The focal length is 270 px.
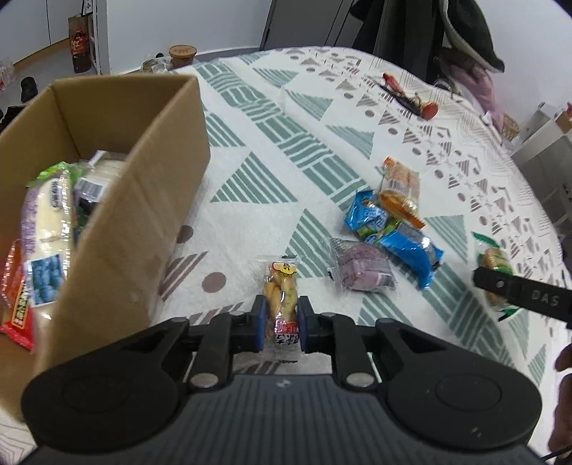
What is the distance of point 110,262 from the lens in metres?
0.090

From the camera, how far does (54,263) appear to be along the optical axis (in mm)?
117

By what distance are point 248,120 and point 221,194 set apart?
0.390 ft

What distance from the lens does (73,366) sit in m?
0.052

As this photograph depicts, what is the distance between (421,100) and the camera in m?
0.408

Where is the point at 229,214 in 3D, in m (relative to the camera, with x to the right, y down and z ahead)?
(-0.042, -0.019, 0.208)

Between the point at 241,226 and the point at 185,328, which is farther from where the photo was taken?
the point at 241,226

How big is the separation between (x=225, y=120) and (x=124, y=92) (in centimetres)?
14.1

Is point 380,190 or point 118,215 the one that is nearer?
point 118,215

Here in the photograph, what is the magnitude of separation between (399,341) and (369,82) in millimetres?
483

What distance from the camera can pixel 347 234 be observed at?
22.6 cm

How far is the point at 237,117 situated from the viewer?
0.920ft

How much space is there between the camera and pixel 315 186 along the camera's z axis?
0.821 ft

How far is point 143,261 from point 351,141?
272 millimetres

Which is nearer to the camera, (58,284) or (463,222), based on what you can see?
(58,284)

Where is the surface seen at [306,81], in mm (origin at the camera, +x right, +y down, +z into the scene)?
(37, -243, 361)

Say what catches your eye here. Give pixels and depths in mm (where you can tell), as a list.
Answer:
- brown cardboard box [150,186]: 115 mm
- narrow clear yellow snack packet [282,297]

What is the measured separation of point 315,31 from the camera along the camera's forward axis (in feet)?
3.390
